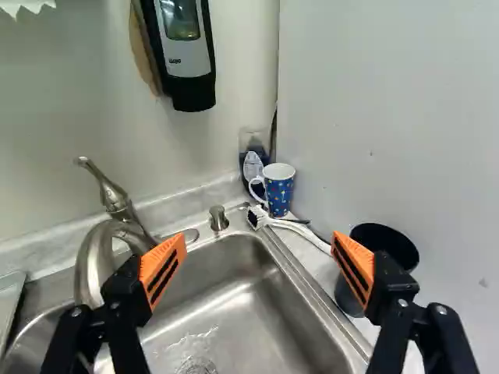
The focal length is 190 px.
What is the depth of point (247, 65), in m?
0.461
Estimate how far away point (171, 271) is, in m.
0.157
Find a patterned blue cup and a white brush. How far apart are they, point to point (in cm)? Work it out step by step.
Patterned blue cup: at (279, 192), depth ~ 50.1 cm
White brush: at (292, 225), depth ~ 50.5 cm
Gap across the image ~ 9.6 cm
Depth gap = 50.5 - 50.1 = 0.4 cm
Straight-line distance = sqrt(gap across the image**2 + depth gap**2) = sqrt(9.6**2 + 0.4**2) = 9.6 cm
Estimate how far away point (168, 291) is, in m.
0.488
